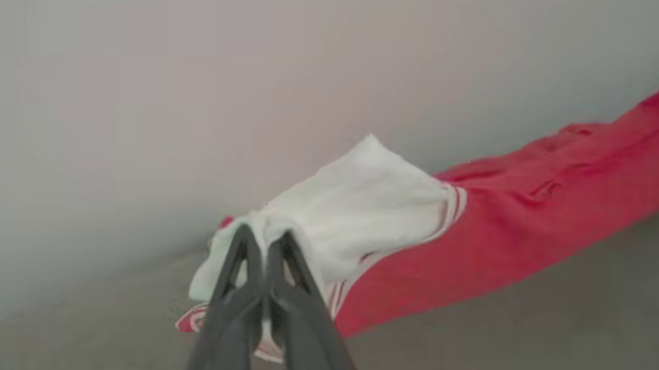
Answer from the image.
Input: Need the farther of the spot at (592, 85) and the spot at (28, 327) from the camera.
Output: the spot at (592, 85)
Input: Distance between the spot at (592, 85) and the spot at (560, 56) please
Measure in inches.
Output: 3.5 inches
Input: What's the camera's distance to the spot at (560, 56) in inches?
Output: 18.1 inches
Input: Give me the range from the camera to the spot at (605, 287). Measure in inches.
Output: 12.0 inches
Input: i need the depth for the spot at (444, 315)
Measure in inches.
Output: 11.3 inches
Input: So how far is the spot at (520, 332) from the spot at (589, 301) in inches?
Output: 2.3 inches
